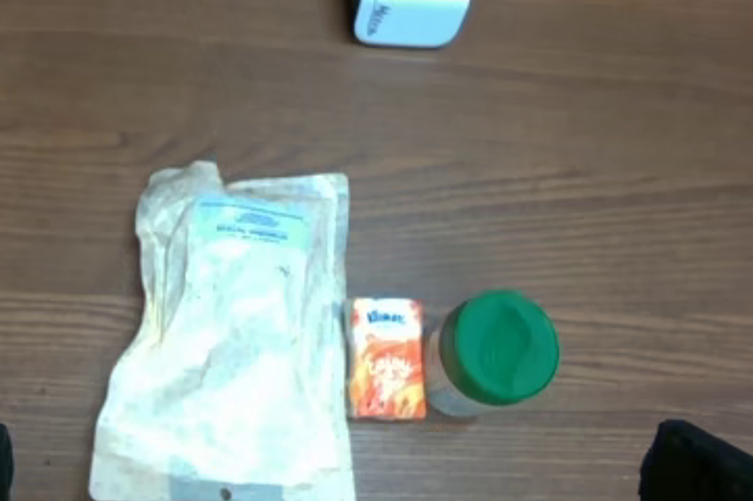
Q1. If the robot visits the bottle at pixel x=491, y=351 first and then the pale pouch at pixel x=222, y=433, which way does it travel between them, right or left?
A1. Left.

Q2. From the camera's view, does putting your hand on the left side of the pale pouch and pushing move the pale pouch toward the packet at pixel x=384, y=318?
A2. Yes.

